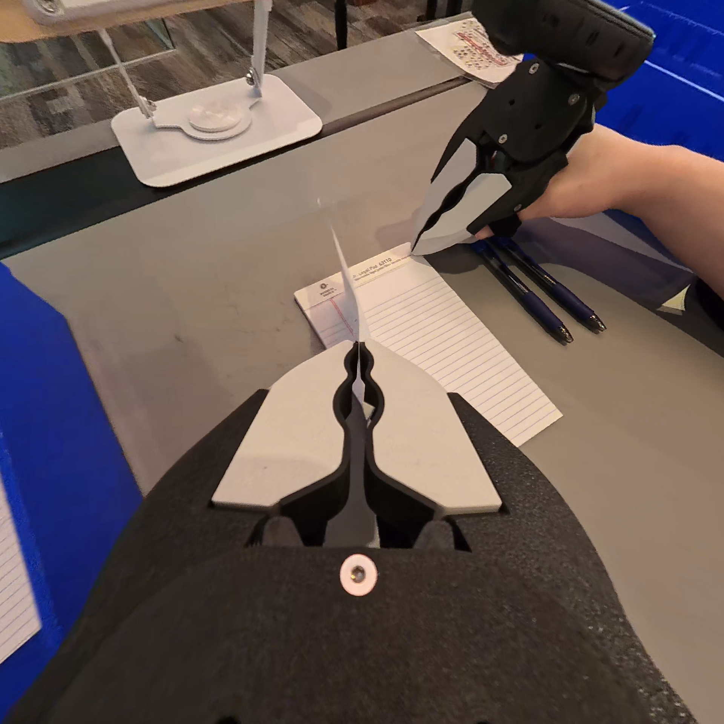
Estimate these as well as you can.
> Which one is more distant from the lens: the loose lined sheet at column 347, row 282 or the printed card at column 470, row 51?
Probably the printed card.
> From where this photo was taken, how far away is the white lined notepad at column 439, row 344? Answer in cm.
Roughly 25.4 cm from the viewpoint.
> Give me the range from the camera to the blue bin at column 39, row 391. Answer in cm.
It's roughly 16.1 cm from the lens.
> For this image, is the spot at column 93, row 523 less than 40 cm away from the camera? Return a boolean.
True
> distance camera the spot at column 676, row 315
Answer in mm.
It's about 273 mm away.
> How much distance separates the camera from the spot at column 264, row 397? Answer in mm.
That's 93 mm.
